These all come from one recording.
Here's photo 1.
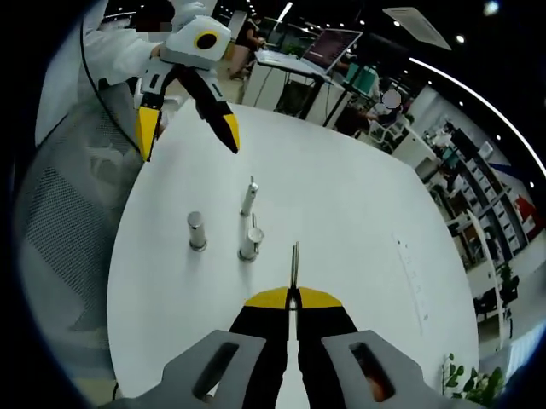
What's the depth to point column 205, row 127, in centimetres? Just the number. 38.3
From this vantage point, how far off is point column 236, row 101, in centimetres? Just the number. 217.8
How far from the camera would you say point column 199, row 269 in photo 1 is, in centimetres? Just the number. 20.8
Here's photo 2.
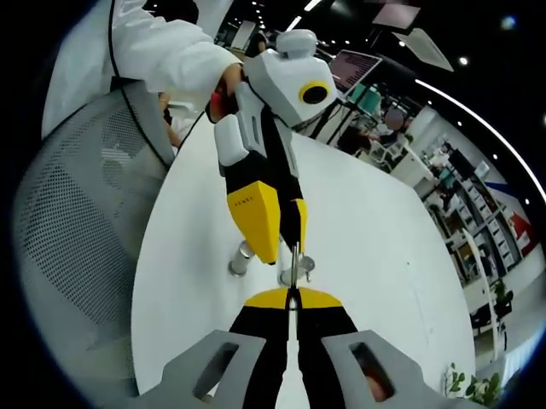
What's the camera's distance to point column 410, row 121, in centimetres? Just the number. 402.9
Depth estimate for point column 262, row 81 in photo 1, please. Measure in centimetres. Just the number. 162.0
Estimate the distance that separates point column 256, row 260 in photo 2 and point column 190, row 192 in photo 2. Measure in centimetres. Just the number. 15.2
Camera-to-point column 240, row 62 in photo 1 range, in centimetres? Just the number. 264.4
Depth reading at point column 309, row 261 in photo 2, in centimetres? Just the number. 20.3
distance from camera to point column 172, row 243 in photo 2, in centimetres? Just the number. 20.4
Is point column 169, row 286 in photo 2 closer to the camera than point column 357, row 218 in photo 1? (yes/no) Yes.
